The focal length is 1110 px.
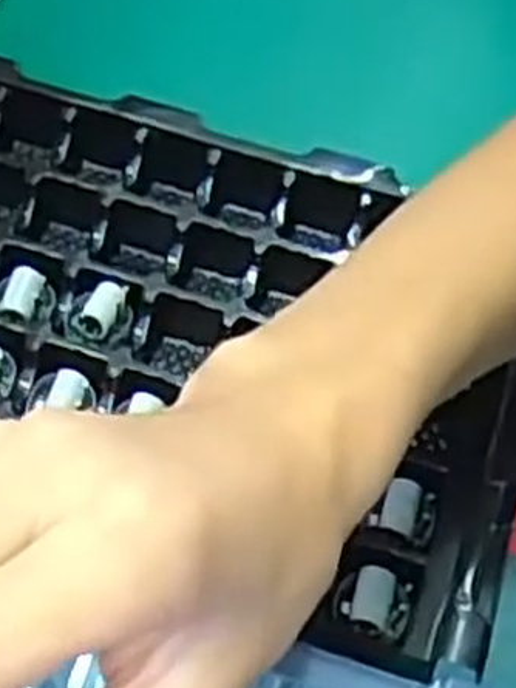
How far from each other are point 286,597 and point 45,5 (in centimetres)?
57.2

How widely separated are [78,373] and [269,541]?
215mm

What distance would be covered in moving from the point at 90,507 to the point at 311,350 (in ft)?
0.33

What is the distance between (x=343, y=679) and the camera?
33.5 cm

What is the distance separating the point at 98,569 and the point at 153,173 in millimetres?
332

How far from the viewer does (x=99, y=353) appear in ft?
1.38

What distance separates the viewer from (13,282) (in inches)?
17.39

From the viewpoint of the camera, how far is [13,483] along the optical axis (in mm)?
196

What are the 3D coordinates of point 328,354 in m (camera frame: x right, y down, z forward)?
(0.017, 0.003, 0.280)

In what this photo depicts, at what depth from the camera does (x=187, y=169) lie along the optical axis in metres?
0.49

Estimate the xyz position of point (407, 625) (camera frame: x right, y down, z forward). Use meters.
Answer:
(0.050, 0.095, 0.372)

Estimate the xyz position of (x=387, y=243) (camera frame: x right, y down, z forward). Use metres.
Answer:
(0.035, -0.027, 0.327)

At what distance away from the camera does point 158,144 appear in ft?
1.59

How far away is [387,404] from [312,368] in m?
0.02

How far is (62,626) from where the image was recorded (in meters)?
0.18

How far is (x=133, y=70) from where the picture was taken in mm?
766

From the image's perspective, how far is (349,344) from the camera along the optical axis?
28.3 cm
